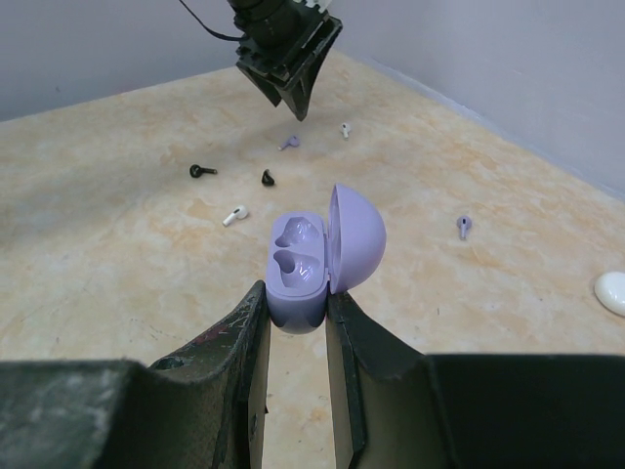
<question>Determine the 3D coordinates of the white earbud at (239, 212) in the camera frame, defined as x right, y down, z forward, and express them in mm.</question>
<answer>(-80, -28, 424)</answer>
